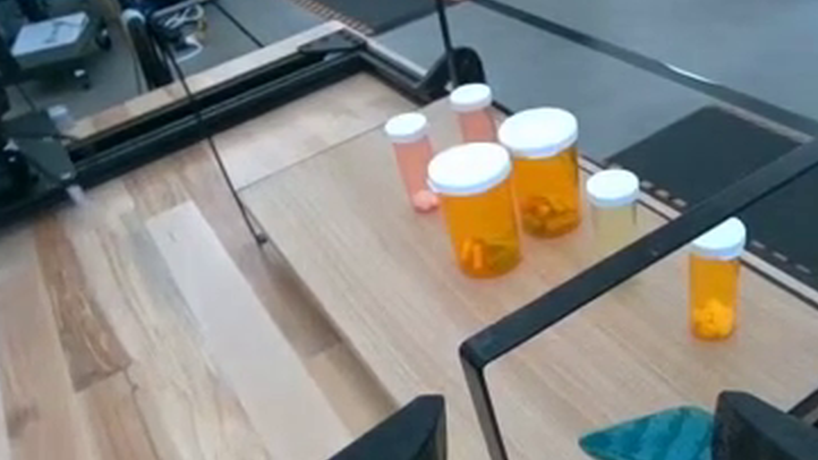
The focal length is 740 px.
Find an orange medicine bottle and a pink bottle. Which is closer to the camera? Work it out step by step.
Orange medicine bottle: pixel (472, 164), depth ≈ 39.4 cm
Pink bottle: pixel (406, 128), depth ≈ 45.1 cm
Depths: 39.4 < 45.1
Answer: orange medicine bottle
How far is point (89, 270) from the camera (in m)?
0.59
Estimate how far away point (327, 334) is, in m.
0.49
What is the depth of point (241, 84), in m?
0.79
